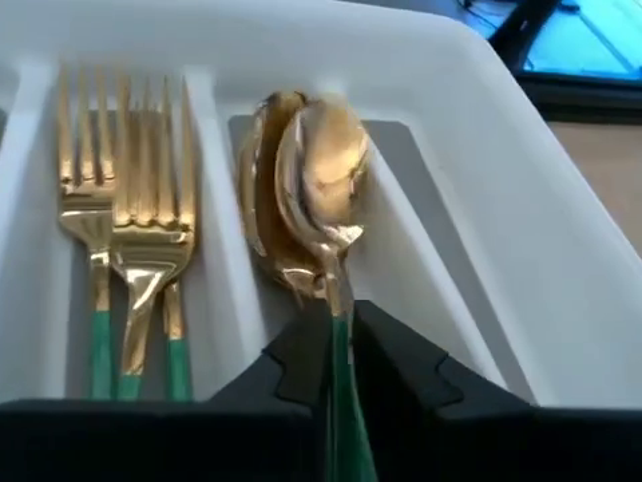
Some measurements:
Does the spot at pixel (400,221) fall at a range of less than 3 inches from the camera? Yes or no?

No.

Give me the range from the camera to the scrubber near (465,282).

This image doesn't seem to have a scrubber in it.

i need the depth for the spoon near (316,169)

About 5.2 inches.

